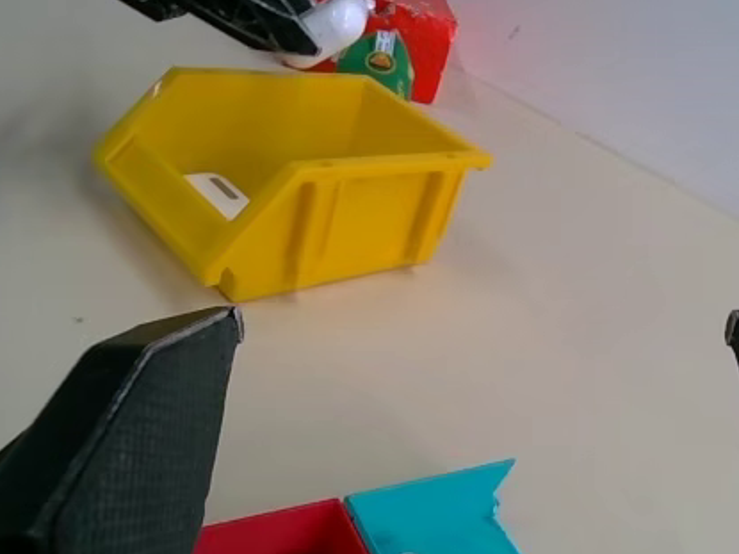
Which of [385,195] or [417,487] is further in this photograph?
[385,195]

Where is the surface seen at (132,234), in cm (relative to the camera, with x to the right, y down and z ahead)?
(-12.9, -2.3, 40.3)

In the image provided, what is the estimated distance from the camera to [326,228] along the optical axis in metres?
0.369

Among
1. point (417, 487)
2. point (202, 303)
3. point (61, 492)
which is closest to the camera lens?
point (61, 492)

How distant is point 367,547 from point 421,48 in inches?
22.94

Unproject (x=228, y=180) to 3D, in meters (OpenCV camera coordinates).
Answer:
(-0.087, -0.059, 0.455)

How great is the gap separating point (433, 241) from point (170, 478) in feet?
1.226

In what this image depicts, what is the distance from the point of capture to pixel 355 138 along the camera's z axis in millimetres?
505

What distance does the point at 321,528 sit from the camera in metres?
0.236

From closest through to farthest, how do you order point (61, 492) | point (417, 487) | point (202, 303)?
point (61, 492)
point (417, 487)
point (202, 303)

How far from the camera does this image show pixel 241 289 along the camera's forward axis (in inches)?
14.28

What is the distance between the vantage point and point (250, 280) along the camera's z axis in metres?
0.361

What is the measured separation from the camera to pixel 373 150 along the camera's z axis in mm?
500

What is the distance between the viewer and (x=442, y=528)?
0.863 ft

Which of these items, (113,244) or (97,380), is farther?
(113,244)

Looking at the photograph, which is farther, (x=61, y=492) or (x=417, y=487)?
(x=417, y=487)

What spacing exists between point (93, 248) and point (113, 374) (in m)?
0.336

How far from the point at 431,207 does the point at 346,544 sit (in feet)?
0.762

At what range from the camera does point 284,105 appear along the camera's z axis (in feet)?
1.489

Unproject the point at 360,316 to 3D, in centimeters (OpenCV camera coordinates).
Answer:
(-0.4, 2.2, 39.0)

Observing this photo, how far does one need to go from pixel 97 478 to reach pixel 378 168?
12.12 inches

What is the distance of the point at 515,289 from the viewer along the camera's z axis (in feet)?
1.507

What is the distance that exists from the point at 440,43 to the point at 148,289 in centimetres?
45.8
